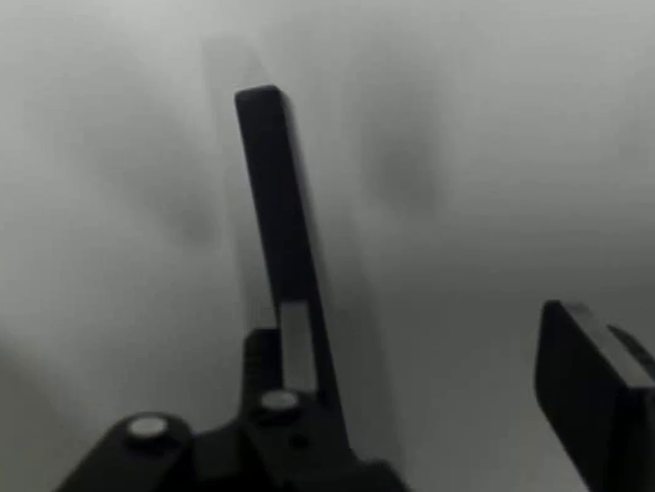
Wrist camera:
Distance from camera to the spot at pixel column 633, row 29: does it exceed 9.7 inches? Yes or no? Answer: no
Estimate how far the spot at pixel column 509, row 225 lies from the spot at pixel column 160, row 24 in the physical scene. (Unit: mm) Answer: Looks like 84 millimetres.
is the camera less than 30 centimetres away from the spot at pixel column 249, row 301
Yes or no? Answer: yes
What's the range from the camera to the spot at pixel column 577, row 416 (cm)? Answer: Looks like 14.8 centimetres.
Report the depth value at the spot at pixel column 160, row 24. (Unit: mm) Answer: That's 162 millimetres.
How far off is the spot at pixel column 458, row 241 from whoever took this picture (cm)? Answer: The spot at pixel column 458, row 241 sits about 18.6 centimetres away.
